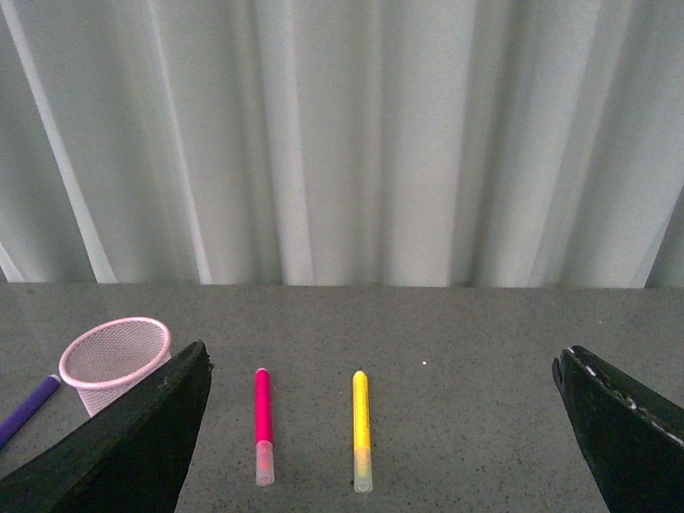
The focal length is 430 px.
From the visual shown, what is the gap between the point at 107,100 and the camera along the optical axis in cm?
54.8

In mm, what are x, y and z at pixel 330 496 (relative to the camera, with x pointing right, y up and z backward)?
(-10, -200, -359)

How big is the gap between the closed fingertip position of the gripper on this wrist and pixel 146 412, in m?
0.050

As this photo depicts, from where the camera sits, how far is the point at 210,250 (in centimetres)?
63.3

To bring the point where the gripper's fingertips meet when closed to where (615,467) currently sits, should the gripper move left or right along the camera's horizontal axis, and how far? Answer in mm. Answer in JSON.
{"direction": "right", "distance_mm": 44}

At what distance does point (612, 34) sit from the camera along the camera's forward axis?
48.3 cm

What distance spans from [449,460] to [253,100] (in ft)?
1.562

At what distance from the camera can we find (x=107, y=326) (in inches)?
15.39

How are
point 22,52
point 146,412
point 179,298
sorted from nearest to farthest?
point 146,412 < point 22,52 < point 179,298

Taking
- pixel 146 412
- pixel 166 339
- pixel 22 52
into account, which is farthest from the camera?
pixel 22 52

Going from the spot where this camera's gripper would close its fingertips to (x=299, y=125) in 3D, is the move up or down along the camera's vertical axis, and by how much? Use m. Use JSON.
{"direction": "up", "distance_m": 0.192}

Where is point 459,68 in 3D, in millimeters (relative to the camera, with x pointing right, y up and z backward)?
(138, 228, -501)

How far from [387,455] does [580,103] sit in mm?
466

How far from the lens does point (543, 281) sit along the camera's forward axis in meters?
0.658

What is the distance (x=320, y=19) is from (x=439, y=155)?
218mm

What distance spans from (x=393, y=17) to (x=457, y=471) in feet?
1.588

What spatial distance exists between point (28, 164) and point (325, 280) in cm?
45.6

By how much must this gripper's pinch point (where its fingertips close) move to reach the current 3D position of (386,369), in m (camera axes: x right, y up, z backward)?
(0.043, -0.102, -0.391)

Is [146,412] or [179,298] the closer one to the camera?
[146,412]

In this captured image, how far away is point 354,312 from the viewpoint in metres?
0.590

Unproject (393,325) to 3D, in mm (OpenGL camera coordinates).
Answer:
(68, -84, -565)

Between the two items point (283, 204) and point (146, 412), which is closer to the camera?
point (146, 412)

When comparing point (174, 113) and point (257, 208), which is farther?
point (257, 208)

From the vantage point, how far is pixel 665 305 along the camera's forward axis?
59.8 cm

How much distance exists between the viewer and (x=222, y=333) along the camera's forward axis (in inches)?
21.91

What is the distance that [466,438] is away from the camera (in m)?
0.407

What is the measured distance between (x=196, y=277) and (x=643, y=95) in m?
0.676
